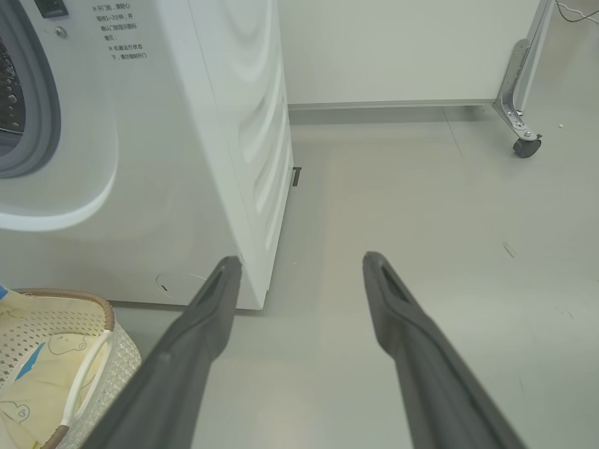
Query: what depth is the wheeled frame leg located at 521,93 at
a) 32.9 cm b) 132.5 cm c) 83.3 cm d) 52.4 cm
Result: c)
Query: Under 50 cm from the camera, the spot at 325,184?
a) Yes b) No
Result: b)
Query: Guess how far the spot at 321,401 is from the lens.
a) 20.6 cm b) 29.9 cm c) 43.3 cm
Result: c)
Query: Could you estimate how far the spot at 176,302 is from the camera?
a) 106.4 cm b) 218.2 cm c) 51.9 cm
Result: c)
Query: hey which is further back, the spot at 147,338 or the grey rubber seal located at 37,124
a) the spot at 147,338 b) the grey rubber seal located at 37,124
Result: a)
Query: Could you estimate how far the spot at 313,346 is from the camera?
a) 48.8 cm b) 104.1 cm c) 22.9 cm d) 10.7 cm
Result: a)
